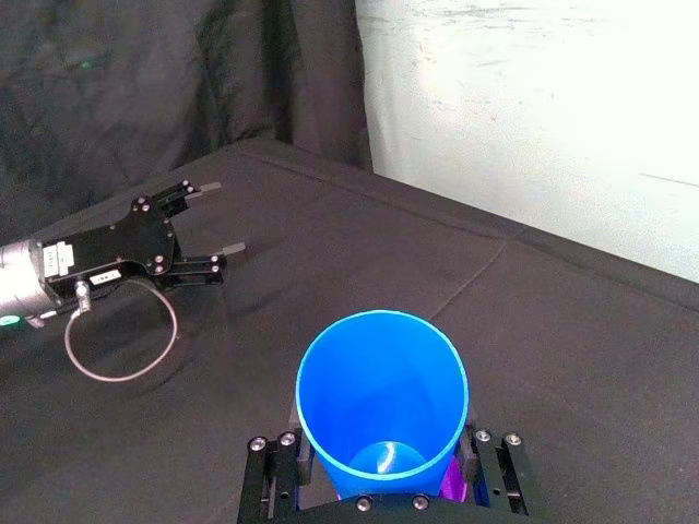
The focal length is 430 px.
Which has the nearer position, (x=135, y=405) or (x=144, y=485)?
(x=144, y=485)

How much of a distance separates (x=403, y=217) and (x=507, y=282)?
0.165 metres

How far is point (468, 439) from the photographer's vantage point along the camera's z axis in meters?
0.156

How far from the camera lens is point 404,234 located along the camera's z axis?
0.508 metres

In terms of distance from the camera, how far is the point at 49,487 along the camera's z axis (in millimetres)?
326

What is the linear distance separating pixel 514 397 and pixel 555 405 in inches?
1.10

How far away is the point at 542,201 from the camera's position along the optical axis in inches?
29.92

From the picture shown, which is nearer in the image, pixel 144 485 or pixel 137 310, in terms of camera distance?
pixel 144 485

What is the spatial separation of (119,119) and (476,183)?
0.651 meters

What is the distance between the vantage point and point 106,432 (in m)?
0.356

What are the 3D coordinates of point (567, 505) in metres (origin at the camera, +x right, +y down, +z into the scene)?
(0.131, 0.145, 0.261)

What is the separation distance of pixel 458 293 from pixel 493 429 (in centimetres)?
14.5

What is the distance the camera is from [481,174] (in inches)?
32.75

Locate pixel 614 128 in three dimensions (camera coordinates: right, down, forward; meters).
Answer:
(0.370, -0.200, 0.606)

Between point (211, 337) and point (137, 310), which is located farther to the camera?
point (137, 310)

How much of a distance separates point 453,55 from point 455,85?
0.052 metres

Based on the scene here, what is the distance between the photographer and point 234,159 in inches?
29.91

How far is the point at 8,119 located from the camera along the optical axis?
2.037 ft

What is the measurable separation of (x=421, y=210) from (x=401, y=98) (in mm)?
442

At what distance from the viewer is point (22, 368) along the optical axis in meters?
0.432

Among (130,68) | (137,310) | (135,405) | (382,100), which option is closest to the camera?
(135,405)

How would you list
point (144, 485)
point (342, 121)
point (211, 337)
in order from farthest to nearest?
1. point (342, 121)
2. point (211, 337)
3. point (144, 485)

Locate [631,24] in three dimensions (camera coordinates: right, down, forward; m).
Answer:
(0.344, -0.303, 0.528)
